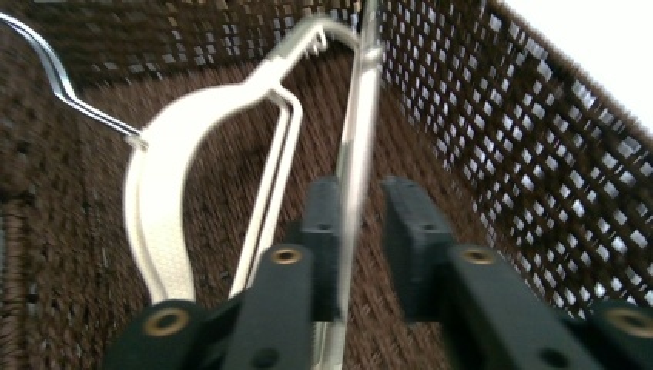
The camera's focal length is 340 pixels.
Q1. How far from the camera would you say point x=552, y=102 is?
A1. The depth is 0.180 m.

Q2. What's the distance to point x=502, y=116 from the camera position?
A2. About 0.213 m.

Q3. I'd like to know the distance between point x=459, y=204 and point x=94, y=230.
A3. About 0.253 m, straight-line.

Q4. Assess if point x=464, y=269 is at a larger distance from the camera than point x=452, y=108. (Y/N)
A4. N

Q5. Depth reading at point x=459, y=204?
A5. 0.257 m, roughly.

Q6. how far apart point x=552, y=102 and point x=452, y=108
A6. Around 0.079 m, point to point.

